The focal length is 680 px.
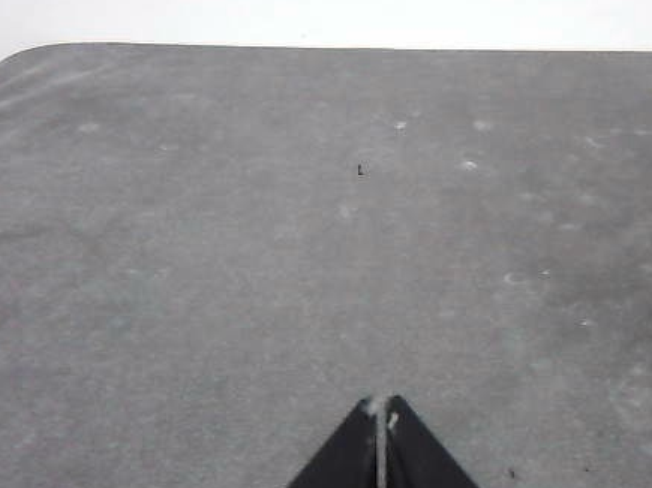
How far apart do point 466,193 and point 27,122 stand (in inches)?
14.48

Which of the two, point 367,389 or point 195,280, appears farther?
point 195,280

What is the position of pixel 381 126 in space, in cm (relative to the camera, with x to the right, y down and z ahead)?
(4.5, -9.6, 55.5)

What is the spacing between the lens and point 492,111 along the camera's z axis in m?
0.575

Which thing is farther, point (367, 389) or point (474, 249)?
point (474, 249)

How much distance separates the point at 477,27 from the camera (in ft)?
2.375

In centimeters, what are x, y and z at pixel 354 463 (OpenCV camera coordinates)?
(0.4, 3.1, 9.5)

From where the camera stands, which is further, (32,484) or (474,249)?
(474,249)

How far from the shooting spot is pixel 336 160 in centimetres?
50.0

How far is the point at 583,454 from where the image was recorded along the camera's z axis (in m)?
0.258

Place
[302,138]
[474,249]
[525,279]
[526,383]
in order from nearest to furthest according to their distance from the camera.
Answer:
[526,383] → [525,279] → [474,249] → [302,138]

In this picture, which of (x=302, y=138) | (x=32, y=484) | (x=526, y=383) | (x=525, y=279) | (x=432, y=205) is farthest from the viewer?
(x=302, y=138)

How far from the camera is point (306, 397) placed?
294 mm

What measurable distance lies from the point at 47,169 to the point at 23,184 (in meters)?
0.023

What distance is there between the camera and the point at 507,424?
274 millimetres

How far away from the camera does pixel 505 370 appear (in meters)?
0.301

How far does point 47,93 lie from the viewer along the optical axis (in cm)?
64.1

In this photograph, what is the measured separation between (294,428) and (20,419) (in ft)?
0.373

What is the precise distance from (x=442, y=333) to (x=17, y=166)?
344mm

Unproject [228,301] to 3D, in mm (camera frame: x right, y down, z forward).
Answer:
(-50, 30, 357)

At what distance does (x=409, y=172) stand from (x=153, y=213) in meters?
0.175

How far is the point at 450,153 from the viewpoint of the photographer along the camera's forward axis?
1.655ft

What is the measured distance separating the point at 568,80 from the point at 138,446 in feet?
1.739
